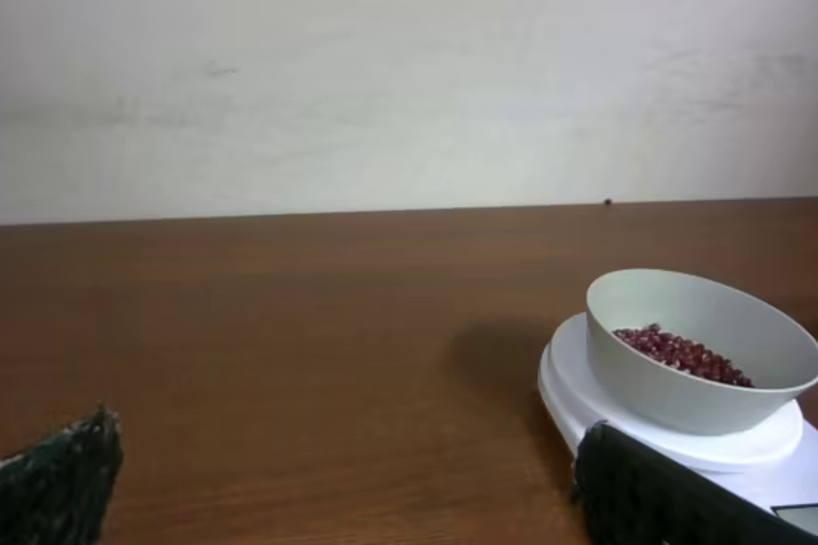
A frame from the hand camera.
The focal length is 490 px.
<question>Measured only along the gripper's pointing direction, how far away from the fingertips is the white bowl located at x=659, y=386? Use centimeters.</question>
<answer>14.1</answer>
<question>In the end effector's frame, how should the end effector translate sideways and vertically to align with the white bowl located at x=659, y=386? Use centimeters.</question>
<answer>16.5 right / 10.0 down</answer>
